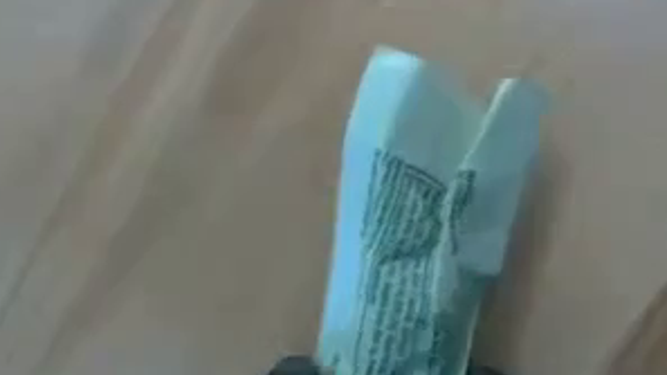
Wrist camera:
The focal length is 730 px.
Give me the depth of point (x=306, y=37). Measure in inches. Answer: roughly 4.0 inches
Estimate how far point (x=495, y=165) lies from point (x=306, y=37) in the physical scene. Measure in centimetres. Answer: roughly 3.1 centimetres
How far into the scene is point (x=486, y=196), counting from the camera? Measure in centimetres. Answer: roughly 10.0 centimetres
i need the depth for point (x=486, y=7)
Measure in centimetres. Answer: roughly 10.1 centimetres
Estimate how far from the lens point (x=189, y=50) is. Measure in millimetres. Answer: roughly 102 millimetres
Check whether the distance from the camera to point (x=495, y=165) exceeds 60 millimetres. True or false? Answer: true
